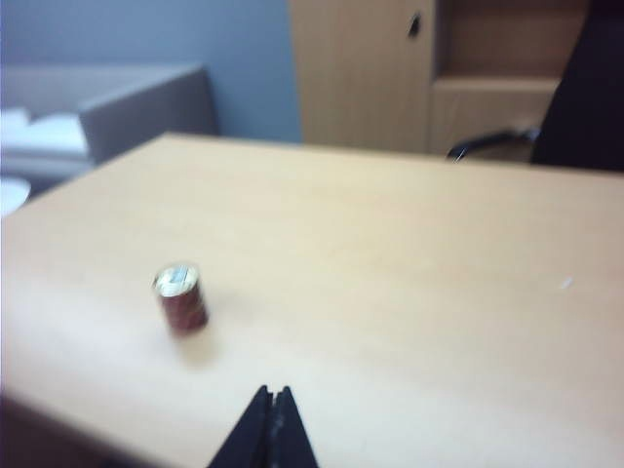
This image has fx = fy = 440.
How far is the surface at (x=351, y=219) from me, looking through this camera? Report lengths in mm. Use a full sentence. In this image, the depth of the surface at (x=351, y=219) is roughly 795 millimeters.
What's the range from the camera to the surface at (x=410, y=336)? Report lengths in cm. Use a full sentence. From where the picture was taken, the surface at (x=410, y=336) is about 53.5 centimeters away.
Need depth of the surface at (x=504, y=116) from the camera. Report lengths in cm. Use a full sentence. The surface at (x=504, y=116) appears at a camera distance of 151.6 centimeters.
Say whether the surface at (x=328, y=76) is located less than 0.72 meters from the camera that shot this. no
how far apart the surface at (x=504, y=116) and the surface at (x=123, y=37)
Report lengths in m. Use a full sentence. The vector from the surface at (x=504, y=116) to the surface at (x=123, y=37) has a length of 2.203 meters.
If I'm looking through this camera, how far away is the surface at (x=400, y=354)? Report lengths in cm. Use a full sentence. In this image, the depth of the surface at (x=400, y=354) is roughly 51.3 centimeters.
